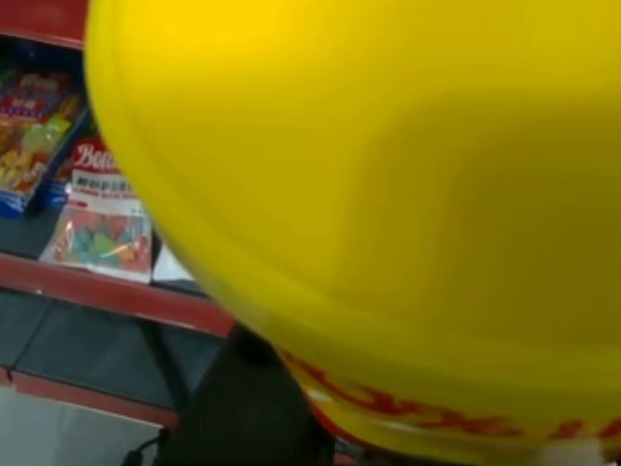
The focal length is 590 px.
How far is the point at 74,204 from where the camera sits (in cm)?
72.7

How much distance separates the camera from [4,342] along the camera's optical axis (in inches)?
44.07

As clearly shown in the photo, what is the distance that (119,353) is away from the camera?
1081 mm

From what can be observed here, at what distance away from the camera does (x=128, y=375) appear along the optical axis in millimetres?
1063

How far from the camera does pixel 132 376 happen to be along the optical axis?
41.77 inches

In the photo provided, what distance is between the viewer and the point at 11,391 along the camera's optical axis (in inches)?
44.83

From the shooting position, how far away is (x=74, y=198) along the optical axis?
2.388 ft

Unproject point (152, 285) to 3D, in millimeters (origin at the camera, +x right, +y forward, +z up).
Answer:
(-168, 693, -57)

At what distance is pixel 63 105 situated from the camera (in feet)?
2.617

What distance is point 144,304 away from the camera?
706mm

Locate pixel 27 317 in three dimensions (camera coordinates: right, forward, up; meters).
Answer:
(-0.478, 1.133, -0.145)

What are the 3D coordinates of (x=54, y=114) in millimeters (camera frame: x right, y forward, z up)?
(-308, 792, 147)
